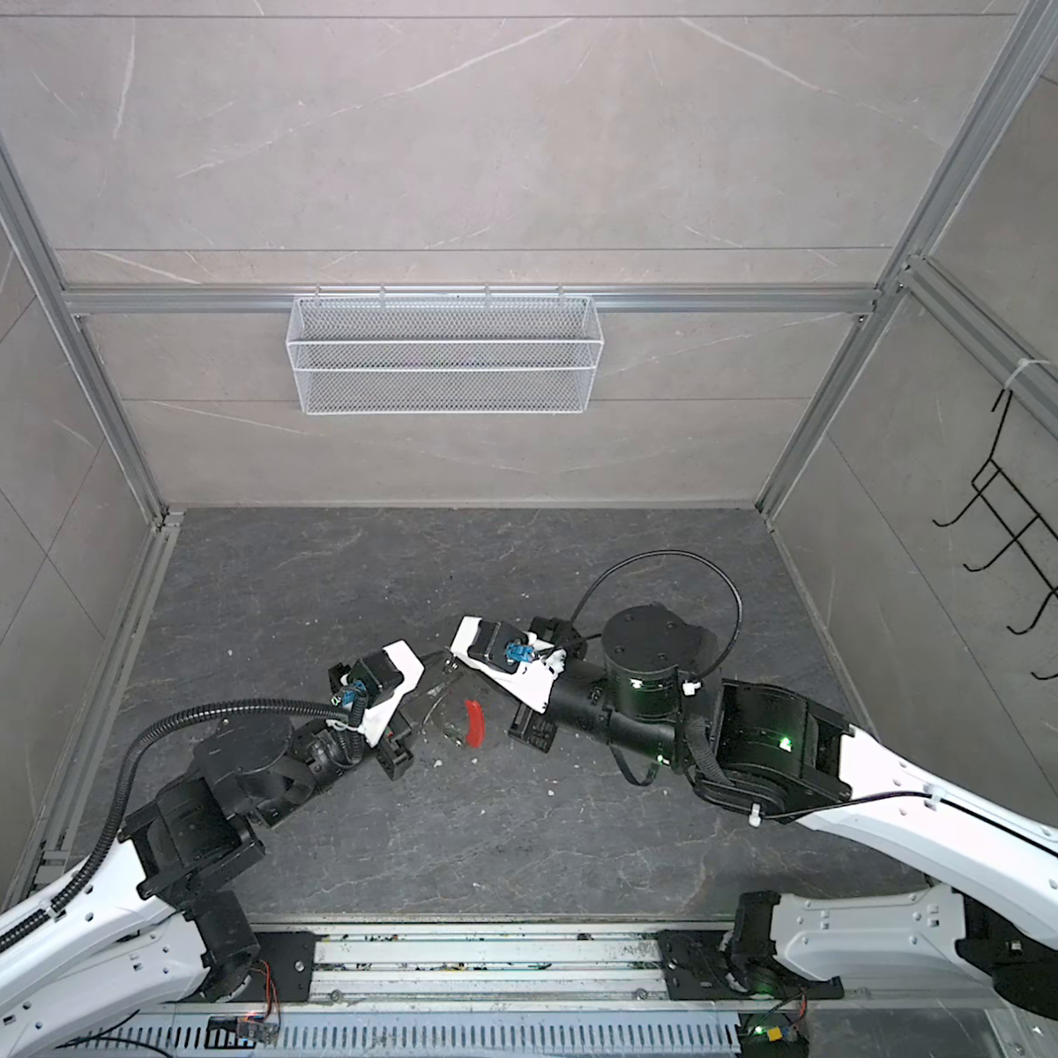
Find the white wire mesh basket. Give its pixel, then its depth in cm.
(378, 369), 94.8 cm
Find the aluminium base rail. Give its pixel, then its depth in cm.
(490, 982), 74.5 cm
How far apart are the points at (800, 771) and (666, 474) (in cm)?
88.2
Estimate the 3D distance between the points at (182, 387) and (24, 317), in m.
0.241
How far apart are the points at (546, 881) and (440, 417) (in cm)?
72.7
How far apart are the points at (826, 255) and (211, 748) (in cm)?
102.0
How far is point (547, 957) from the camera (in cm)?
76.5
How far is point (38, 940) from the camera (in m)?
0.440
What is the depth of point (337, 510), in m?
1.227
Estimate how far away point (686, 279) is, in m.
0.917
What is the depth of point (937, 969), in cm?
50.7
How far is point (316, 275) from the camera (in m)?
0.917
